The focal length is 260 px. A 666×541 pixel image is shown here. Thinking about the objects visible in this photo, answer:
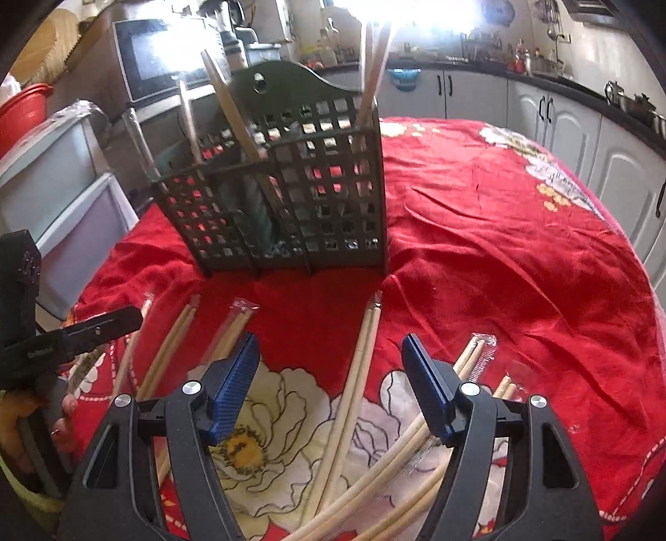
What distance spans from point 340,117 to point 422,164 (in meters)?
0.166

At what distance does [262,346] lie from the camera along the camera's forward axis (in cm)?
15.8

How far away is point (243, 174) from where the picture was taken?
0.144 meters

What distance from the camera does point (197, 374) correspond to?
148 mm

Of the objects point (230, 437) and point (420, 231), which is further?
point (420, 231)

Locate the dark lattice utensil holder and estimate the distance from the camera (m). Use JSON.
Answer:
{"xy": [291, 196], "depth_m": 0.153}

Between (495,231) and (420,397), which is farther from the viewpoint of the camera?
(495,231)

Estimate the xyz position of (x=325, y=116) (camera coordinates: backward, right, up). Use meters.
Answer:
(-0.171, -0.004, 0.121)

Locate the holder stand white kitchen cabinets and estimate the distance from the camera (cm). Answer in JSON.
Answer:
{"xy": [470, 93], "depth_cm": 101.4}

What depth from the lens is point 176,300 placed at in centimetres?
20.3

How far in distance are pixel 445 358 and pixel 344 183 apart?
0.384ft

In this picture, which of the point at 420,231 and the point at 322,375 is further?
the point at 420,231

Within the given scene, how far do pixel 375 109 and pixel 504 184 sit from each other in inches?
8.67

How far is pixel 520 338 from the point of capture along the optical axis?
0.124 meters

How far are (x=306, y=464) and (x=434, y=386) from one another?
0.265 feet

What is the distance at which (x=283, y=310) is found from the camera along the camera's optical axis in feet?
0.576

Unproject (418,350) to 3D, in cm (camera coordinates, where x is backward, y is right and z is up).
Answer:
(-9.8, 3.6, -3.2)

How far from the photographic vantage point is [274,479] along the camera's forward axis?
0.100 m

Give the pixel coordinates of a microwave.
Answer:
(154,54)

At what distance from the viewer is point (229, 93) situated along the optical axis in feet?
0.499
